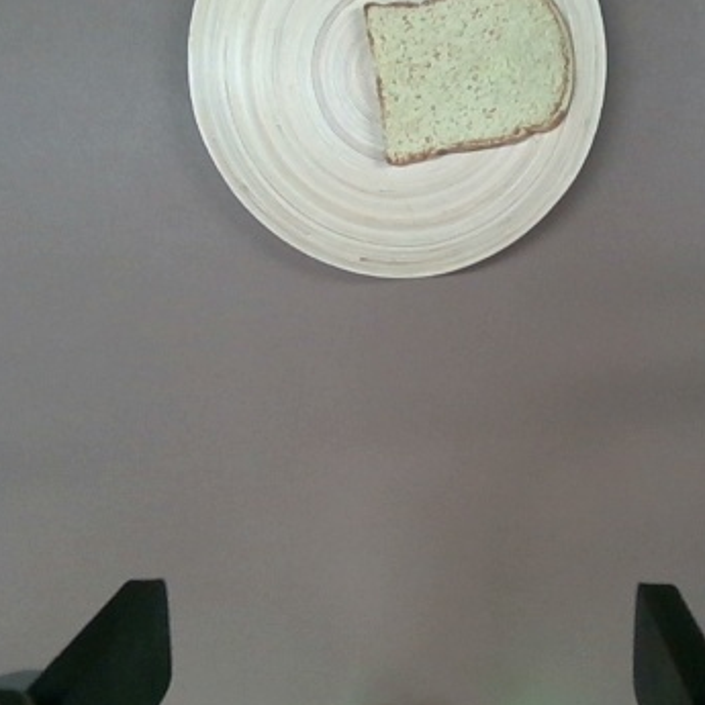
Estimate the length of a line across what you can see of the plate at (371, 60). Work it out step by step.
Real span ≈ 30.4 cm
Endpoints: (189, 60), (605, 60)
Span in the image = 605 − 189 = 416 px
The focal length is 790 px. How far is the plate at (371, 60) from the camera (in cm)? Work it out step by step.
Depth = focal length × real span ÷ span in the image = 790 × 30.4 ÷ 416 = 57.7 cm
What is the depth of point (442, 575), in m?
0.69
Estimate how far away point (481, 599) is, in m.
0.69
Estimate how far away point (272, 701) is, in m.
0.72
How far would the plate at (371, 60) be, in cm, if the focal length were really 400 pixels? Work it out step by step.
Depth = focal length × real span ÷ span in the image = 400 × 30.4 ÷ 416 = 29.2 cm
